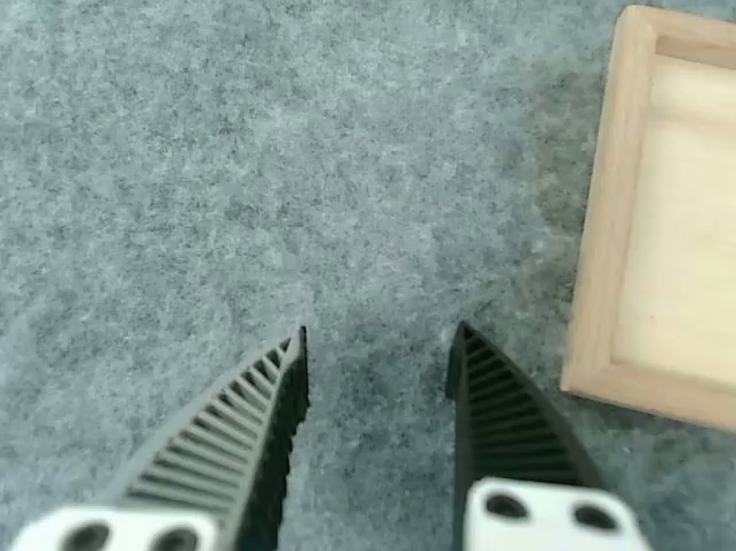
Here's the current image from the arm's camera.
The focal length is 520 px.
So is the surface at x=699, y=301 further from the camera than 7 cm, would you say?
yes
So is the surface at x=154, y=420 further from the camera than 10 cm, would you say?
yes
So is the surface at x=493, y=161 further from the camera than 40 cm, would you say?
no
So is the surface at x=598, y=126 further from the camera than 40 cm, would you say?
no
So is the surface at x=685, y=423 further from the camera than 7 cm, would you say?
yes
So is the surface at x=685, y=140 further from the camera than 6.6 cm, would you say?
yes
